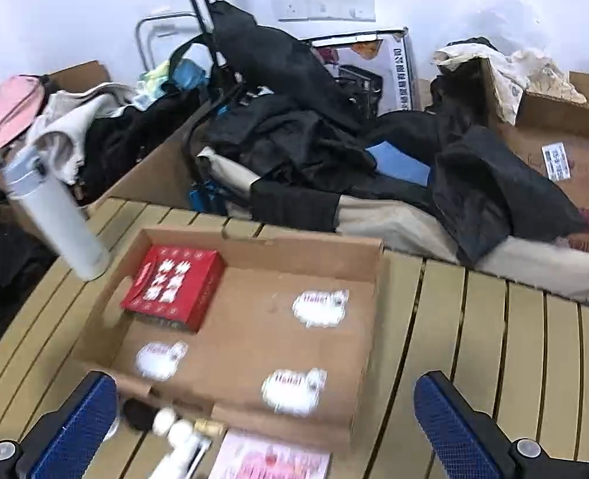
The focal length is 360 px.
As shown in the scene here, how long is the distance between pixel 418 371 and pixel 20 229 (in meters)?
0.97

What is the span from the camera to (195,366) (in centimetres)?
37.6

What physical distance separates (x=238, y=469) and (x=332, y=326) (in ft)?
0.61

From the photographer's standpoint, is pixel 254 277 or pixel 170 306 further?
pixel 254 277

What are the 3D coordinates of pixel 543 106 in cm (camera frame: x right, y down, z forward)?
(34.0, -18.7, 37.5)

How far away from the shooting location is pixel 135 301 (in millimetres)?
408

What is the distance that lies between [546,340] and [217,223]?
1.598 feet

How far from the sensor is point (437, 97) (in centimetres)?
66.3

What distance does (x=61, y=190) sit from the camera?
0.40 meters

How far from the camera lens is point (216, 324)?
0.41 metres

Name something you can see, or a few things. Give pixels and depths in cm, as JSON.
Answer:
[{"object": "pink printed card", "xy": [270, 474], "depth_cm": 27.4}]

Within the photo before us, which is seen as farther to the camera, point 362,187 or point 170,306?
point 362,187

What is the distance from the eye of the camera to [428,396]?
96 mm

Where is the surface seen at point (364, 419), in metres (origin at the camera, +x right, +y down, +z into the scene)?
(0.073, 0.177, 0.319)

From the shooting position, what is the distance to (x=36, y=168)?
354mm

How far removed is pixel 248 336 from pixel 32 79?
1.31 meters

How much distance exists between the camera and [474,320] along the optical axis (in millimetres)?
375

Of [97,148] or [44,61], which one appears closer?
[97,148]
